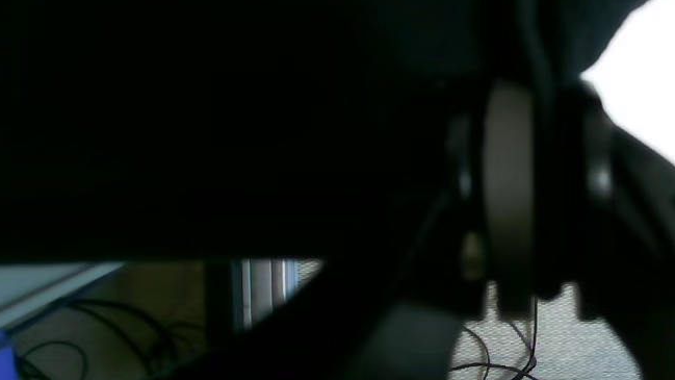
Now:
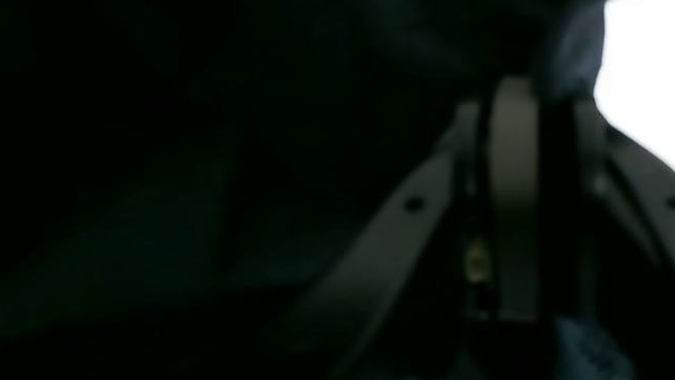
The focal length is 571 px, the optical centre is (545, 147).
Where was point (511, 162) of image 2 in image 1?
moved
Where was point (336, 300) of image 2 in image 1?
on the gripper
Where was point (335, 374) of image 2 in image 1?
on the gripper
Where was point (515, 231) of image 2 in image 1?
moved
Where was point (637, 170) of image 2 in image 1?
on the gripper
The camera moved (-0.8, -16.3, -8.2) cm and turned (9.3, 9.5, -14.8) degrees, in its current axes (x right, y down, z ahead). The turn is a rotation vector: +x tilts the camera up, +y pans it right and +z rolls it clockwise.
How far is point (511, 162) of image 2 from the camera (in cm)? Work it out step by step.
In image 1: it moved, so can't triangulate
Depth ≈ 10.0 cm
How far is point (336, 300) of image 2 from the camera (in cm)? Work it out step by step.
In image 1: it moves with the camera, so can't triangulate
Depth ≈ 6.6 cm
